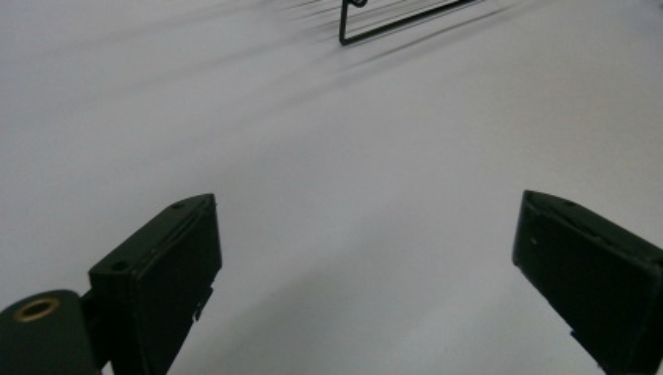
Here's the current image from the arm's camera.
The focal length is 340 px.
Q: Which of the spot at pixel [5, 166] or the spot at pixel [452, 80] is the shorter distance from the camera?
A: The spot at pixel [5, 166], I think.
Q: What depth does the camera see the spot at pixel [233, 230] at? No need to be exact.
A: It's about 16 centimetres away.
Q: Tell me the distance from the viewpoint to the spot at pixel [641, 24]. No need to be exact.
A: 33 centimetres.
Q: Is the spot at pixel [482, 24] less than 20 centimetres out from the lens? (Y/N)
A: N
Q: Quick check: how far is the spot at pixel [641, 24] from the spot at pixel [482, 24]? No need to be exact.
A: I'd say 17 centimetres.
